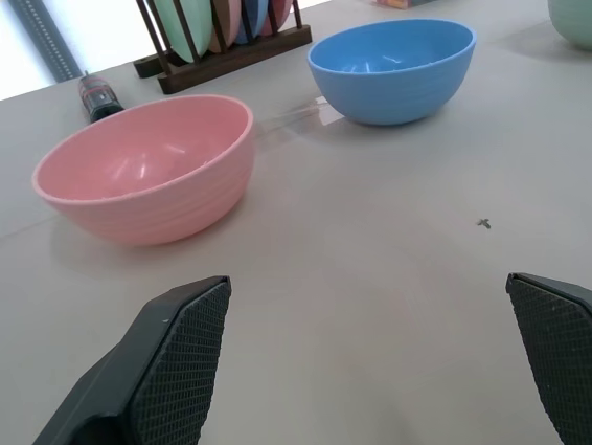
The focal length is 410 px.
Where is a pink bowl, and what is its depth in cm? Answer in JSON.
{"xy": [145, 169], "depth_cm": 33.2}
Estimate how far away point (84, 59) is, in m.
0.821
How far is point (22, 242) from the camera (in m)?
0.314
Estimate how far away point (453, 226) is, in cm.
24.0
